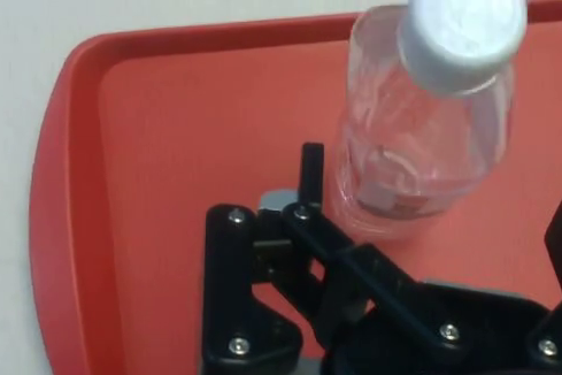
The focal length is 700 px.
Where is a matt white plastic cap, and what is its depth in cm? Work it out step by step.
Pixel: (462, 37)
Edges: (398, 46), (518, 46)
Size in pixels = 518 - 398 = 120 px
True size ≈ 3.6 cm
Distance from the camera = focal length * true size / size in pixels = 700 * 3.6 / 120 = 21.0 cm
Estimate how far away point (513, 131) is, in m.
0.425
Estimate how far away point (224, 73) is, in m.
0.414
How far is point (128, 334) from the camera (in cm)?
39.3
